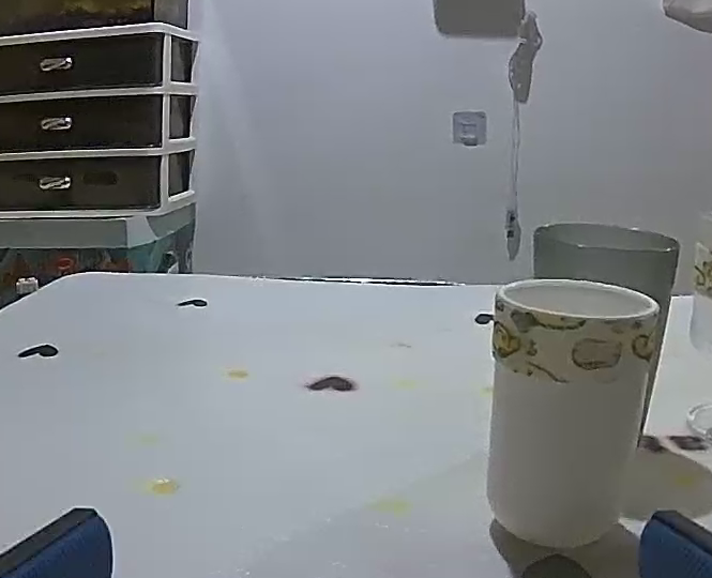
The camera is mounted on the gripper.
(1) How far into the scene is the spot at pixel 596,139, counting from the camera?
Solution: 51.5 in or so.
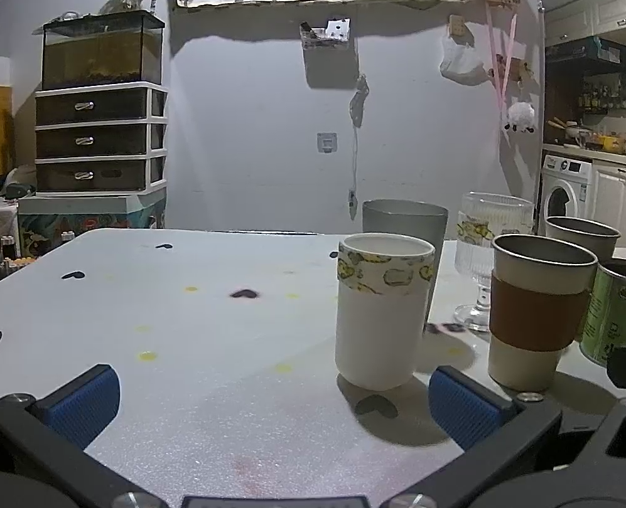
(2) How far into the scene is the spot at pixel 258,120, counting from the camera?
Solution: 51.4 in or so.
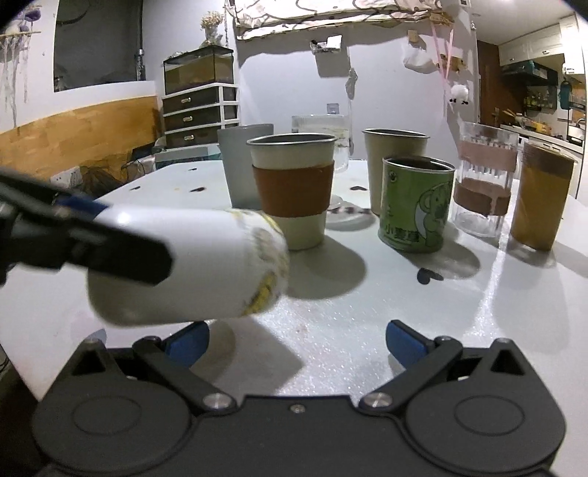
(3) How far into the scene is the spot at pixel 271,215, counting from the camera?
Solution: 9.8 in or so.
